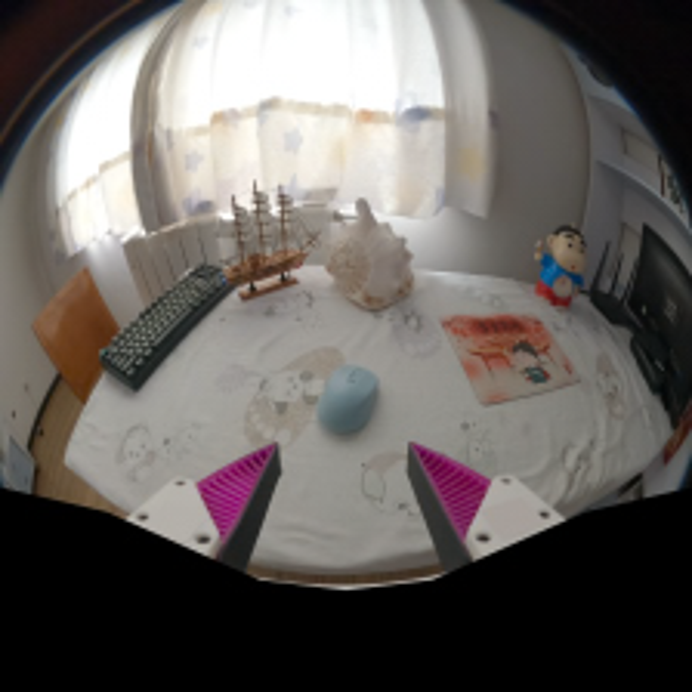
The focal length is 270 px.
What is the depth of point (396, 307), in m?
0.51
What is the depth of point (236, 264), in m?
0.47
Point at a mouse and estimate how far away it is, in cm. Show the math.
Location: (347, 403)
Edge pixels: (336, 430), (360, 369)
Size in pixels = √((360 - 336)² + (430 - 369)²) = 66 px
True size ≈ 8.2 cm
Distance from the camera = focal length × true size / size in pixels = 270 × 8.2 / 66 = 33.5 cm
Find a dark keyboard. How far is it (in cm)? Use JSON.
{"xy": [137, 350], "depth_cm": 34.5}
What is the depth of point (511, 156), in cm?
53.6
